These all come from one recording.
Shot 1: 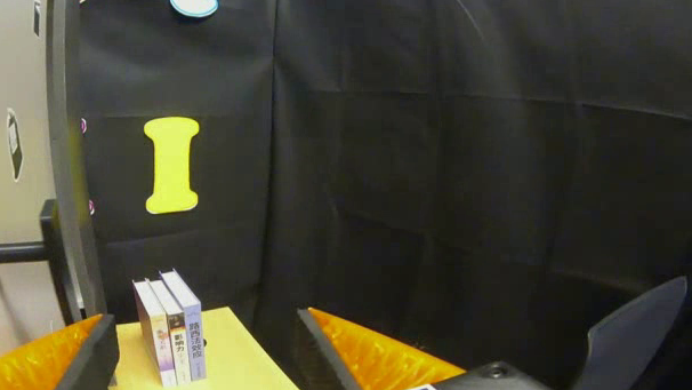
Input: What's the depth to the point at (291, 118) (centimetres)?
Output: That's 110.7 cm.
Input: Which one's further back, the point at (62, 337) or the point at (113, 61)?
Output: the point at (113, 61)
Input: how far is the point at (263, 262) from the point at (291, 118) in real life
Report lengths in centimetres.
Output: My estimate is 56.0 cm.
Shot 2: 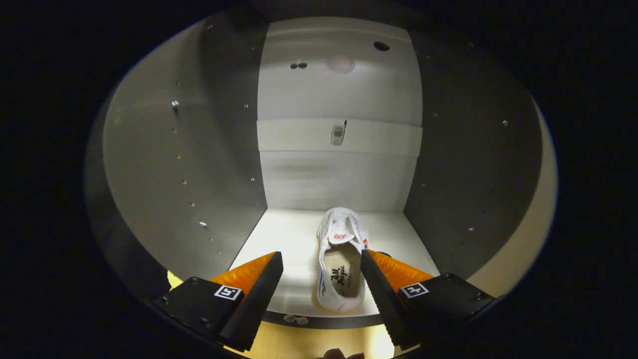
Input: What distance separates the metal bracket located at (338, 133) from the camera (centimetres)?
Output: I'd estimate 30.7 cm.
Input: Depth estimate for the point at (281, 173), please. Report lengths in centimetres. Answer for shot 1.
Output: Around 115.2 cm.
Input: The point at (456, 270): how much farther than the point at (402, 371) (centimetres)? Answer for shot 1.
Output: About 73.4 cm further away.
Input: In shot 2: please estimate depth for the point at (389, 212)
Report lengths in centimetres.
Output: 36.5 cm, roughly.
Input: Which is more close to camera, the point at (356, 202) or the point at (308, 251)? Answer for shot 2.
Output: It's the point at (308, 251).
